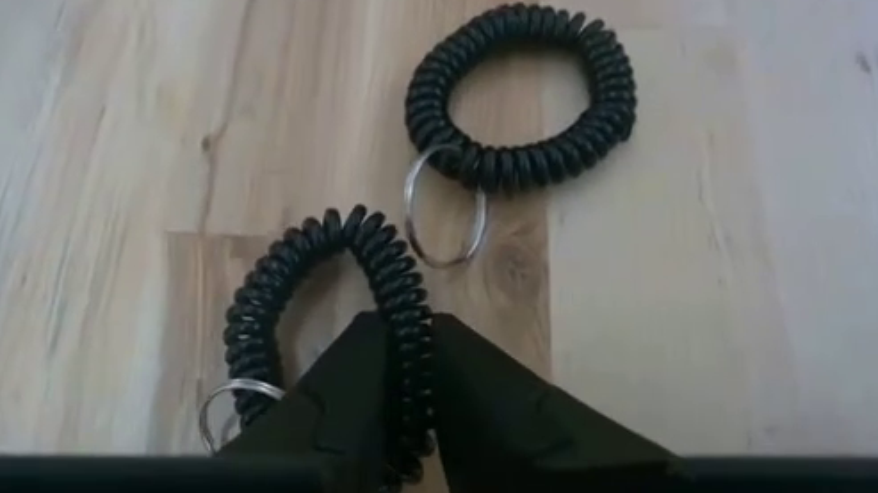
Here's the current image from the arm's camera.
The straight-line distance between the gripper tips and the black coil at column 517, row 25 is 7.9 cm.
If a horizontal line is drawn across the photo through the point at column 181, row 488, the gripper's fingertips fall above it.
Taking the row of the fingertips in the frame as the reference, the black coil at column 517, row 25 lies above it.
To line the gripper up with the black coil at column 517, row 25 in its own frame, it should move 2.7 cm right and 5.7 cm up.
